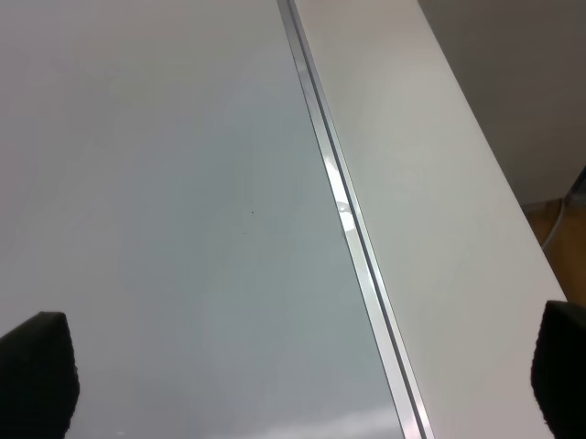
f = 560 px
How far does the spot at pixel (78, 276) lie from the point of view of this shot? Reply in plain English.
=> The distance from the camera to the spot at pixel (78, 276) is 39.2cm.
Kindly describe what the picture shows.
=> The picture shows a smooth, pale surface divided by a reflective metallic strip, with two black gripper fingers at the lower left and right and a small area of brown floor with a cable visible at the right edge.
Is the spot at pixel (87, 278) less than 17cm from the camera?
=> No
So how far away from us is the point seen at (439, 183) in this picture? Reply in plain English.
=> The image puts the point seen at (439, 183) at a depth of 45.8cm.
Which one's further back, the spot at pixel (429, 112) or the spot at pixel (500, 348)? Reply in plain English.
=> Checking the spot at pixel (429, 112) against the spot at pixel (500, 348), the farther from the camera turns out to be the spot at pixel (429, 112).
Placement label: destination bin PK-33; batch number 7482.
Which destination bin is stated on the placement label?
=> The stated destination bin is PK-33.
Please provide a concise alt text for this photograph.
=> A pale, mostly bare surface crossed by a shiny silver strip, with dark gripper fingers at the lower edges.
